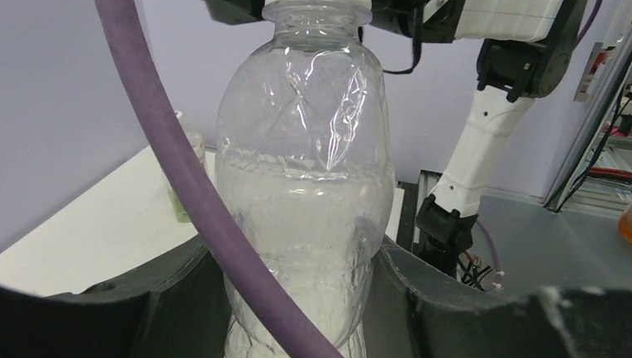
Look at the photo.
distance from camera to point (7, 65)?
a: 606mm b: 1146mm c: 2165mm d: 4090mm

a

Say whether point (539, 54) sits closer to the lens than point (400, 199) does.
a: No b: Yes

b

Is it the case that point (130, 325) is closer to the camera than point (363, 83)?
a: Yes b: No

a

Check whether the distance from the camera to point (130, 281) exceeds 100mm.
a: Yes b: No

b

